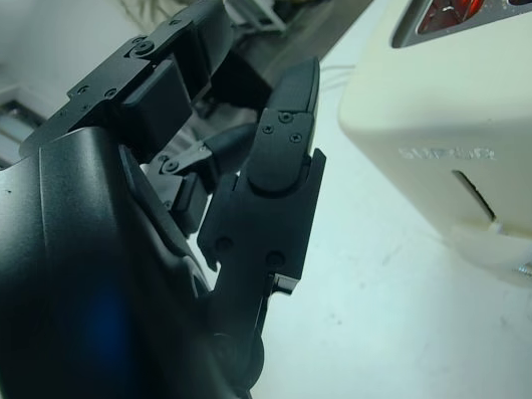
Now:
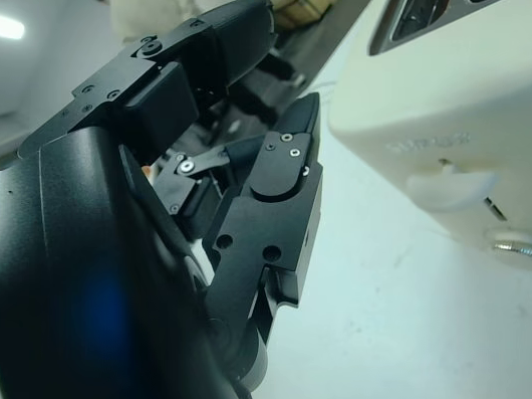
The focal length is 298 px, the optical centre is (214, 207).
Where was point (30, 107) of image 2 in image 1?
[20, 59]
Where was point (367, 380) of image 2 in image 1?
[344, 372]
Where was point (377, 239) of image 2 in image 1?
[369, 236]
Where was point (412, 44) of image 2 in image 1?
[438, 42]
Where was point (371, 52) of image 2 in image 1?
[394, 44]
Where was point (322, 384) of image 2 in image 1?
[300, 371]
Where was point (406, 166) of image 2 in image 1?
[414, 172]
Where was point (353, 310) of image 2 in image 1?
[337, 303]
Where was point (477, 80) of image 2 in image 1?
[508, 94]
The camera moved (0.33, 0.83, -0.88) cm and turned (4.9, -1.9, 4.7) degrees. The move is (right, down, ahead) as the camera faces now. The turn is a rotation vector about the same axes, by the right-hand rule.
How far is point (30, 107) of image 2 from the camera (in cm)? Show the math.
Match in image 1: (20, 59)
Lens distortion: small
With the camera's turn undone = (20, 59) rotated by (-4.9, 1.9, -4.7) degrees = (30, 107)
Disparity in x = 30 - 30 = 0 px, too small to triangulate
Depth by eye ≈ 379.0 cm
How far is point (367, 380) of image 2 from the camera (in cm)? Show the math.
Match in image 1: (344, 372)
Lens distortion: small
With the camera's turn undone = (344, 372) rotated by (-4.9, 1.9, -4.7) degrees = (378, 397)
Disparity in y = 397 - 380 = 17 px
Pixels from centre = 397 - 207 = 190 px
Depth = (focal length · move down - pixels from centre · move ahead) / disparity = (298 · 0.83 - 190 · (-0.88)) / 17 = (247.34 - (-167.2)) / 17 = 414.54 / 17 = 24.4 cm
